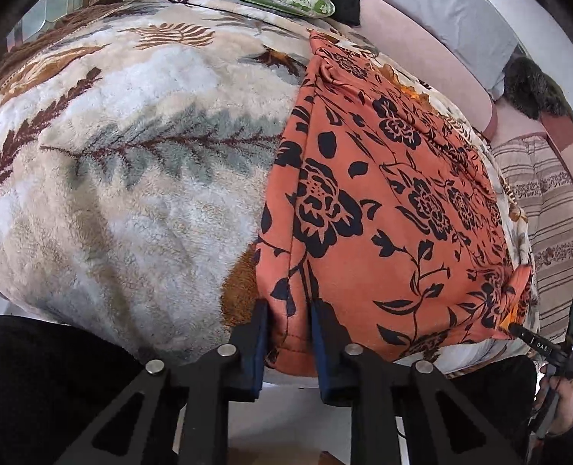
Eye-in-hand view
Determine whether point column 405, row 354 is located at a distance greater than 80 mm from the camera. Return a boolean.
True
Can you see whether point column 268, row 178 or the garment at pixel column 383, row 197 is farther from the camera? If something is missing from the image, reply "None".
garment at pixel column 383, row 197
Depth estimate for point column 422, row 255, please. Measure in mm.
169
